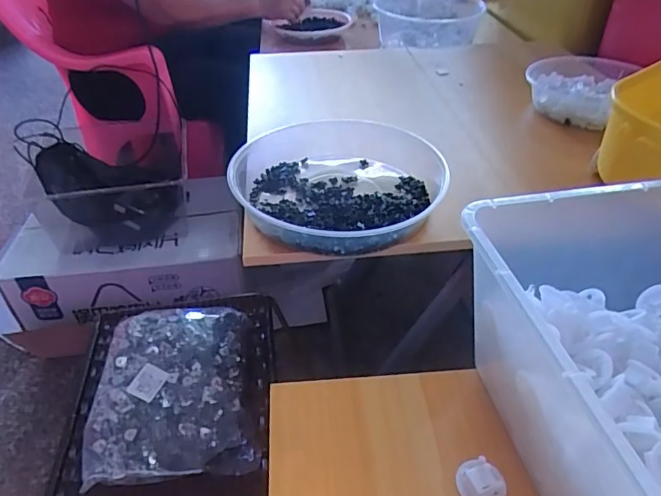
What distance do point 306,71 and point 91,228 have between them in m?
0.609

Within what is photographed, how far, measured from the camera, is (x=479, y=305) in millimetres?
401

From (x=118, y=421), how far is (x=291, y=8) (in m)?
1.366

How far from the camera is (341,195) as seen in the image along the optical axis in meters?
0.568

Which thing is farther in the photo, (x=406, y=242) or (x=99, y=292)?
(x=99, y=292)

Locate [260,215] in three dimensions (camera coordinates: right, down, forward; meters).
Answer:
(-0.068, -0.031, 0.481)

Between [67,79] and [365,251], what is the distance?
4.235ft

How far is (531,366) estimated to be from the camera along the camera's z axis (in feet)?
1.070

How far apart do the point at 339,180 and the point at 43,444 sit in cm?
79.2

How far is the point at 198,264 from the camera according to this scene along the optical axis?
0.988 meters

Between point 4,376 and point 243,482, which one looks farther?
point 4,376

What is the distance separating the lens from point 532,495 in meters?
0.352

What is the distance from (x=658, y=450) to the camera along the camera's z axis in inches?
11.85

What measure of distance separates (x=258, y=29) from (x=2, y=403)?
4.166 ft

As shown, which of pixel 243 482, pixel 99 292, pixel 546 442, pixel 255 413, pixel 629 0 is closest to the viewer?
pixel 546 442

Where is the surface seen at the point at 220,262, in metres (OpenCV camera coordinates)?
(-0.219, 0.030, 0.995)

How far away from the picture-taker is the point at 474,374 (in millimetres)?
422

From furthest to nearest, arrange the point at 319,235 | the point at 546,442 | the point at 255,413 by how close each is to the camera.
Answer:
the point at 255,413, the point at 319,235, the point at 546,442

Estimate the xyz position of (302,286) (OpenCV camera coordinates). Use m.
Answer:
(-0.069, 0.095, 1.234)

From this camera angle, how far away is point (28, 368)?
109.9 centimetres

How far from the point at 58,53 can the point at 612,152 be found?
1.416 meters

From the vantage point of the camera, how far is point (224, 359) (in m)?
0.604
